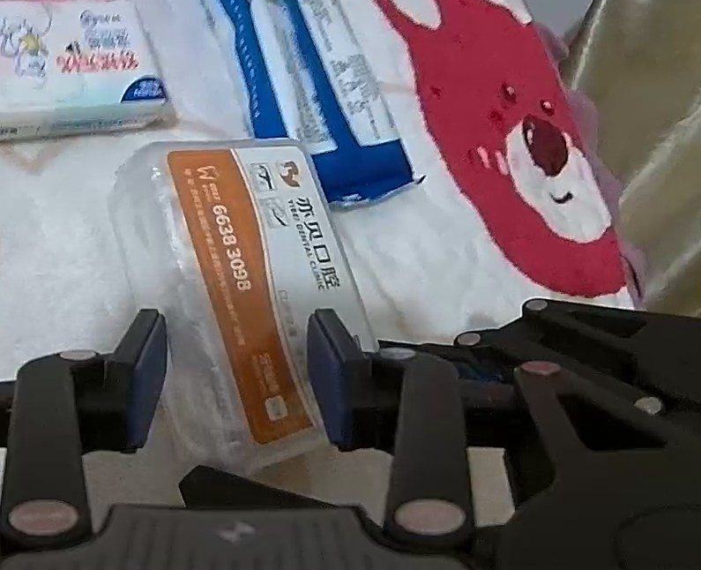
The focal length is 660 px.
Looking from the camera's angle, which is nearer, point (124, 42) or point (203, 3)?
point (124, 42)

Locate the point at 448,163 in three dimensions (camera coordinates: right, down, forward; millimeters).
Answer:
(49, -58, 318)

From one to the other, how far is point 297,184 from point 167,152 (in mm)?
39

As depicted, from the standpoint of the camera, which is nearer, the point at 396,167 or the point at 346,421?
the point at 346,421

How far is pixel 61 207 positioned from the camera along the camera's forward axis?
0.598 ft

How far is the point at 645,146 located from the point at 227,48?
0.648 m

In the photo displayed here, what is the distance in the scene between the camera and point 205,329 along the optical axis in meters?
0.156

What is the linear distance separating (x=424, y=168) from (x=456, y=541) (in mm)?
256

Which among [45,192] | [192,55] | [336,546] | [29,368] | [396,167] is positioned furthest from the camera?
[396,167]

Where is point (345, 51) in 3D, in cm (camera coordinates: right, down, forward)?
(-0.1, -9.7, 26.3)

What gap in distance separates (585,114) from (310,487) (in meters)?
0.358

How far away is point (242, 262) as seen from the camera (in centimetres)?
16.7

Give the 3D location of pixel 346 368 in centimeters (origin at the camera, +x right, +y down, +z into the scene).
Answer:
(0.0, 1.5, 12.0)

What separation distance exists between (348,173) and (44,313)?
12.7cm

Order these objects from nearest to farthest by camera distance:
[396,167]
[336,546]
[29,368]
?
[336,546], [29,368], [396,167]

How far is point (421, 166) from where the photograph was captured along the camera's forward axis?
0.304 m

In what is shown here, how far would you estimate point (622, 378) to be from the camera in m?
0.174

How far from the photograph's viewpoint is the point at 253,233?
171mm

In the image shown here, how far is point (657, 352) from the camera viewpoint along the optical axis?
173 millimetres

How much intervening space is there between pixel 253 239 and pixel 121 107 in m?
0.063

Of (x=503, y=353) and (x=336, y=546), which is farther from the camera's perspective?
(x=503, y=353)

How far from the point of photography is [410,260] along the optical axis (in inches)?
11.01

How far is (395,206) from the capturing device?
28.4 centimetres
